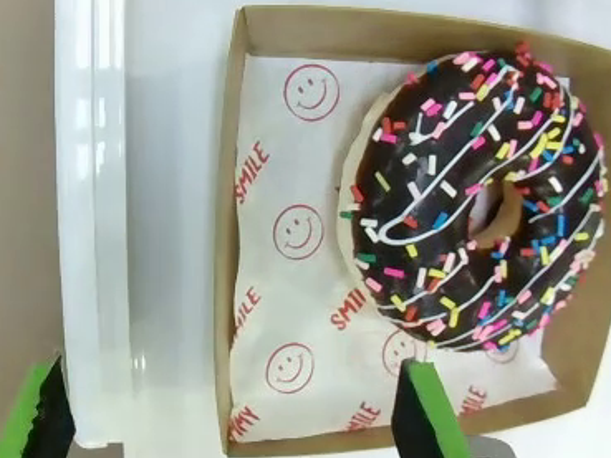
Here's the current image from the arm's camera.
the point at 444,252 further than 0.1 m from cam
Yes
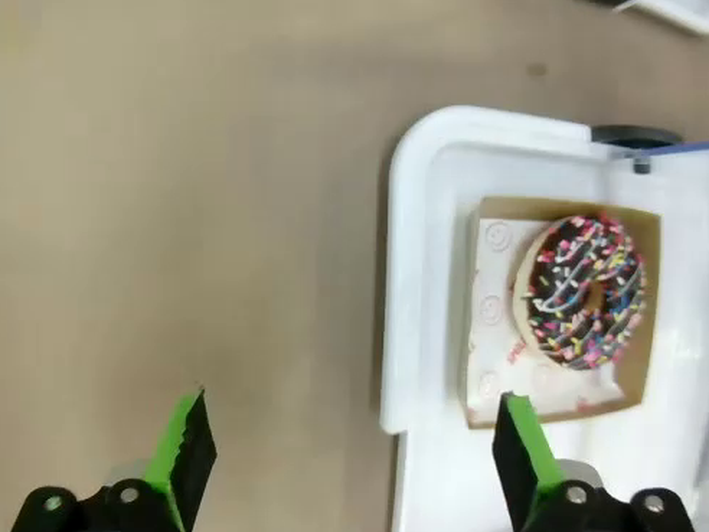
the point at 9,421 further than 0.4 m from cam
No
